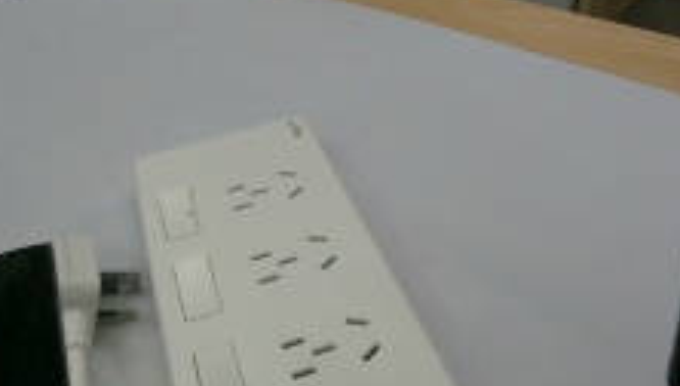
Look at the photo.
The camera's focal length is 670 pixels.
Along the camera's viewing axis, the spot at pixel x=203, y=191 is 286 mm out.
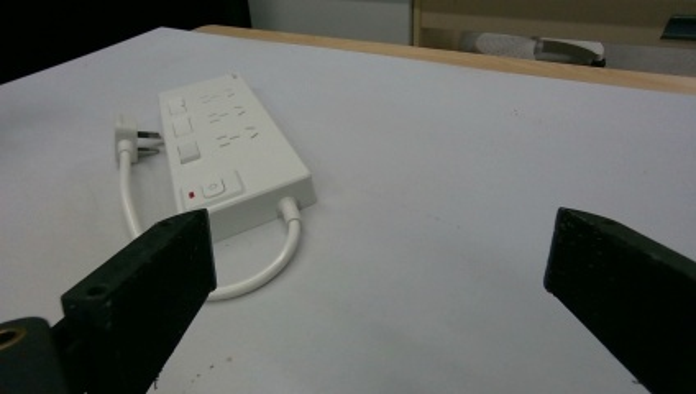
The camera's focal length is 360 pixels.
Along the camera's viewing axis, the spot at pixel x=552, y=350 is 157 mm out.
